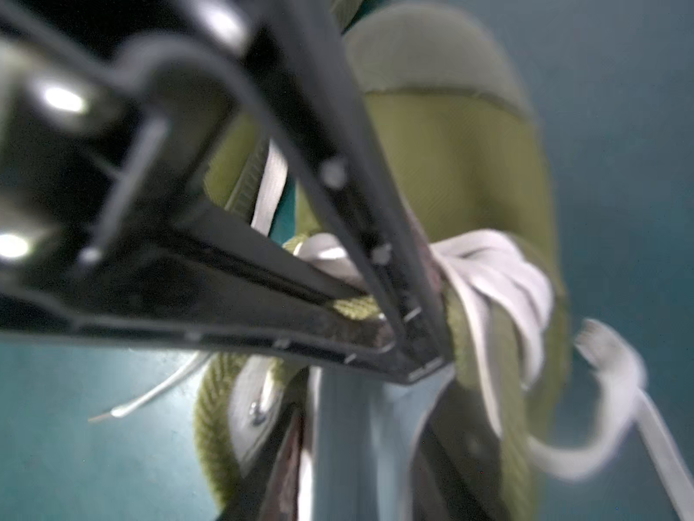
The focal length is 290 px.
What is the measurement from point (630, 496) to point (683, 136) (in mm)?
168

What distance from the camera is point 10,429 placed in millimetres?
185

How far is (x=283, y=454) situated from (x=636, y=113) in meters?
0.226

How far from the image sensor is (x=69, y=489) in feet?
0.571

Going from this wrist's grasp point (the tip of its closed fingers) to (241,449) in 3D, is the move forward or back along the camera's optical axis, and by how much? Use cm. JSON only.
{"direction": "back", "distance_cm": 2.6}

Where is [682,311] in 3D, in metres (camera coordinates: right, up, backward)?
(0.162, -0.023, -0.143)

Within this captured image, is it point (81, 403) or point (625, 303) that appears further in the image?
point (81, 403)

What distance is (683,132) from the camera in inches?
6.05

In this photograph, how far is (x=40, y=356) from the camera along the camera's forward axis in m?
0.189

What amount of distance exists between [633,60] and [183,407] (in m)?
0.314

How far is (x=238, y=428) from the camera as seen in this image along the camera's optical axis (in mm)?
69

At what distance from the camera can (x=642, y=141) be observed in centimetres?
15.6

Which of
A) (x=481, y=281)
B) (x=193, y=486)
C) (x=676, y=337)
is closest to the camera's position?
(x=481, y=281)

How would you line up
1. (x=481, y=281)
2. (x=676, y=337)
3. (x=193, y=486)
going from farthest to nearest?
(x=193, y=486)
(x=676, y=337)
(x=481, y=281)

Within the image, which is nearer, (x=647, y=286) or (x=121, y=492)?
(x=647, y=286)

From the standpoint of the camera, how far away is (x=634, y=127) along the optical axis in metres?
0.157

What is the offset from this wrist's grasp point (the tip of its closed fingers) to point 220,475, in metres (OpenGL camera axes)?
(-0.028, 0.004, 0.030)

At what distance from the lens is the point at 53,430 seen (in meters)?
0.181

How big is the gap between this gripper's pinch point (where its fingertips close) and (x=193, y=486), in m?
0.129

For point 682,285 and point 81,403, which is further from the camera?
point 81,403

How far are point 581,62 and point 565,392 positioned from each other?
16.8 cm

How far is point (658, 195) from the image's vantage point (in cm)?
15.1

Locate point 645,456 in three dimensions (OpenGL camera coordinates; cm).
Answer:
(13.7, -8.4, -13.7)

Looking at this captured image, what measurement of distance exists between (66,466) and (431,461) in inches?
8.98

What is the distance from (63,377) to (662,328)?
33.9cm

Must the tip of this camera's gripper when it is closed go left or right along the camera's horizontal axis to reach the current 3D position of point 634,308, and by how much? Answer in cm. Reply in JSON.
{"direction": "right", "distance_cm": 14.2}

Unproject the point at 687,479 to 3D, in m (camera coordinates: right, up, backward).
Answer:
(0.152, -0.092, -0.134)
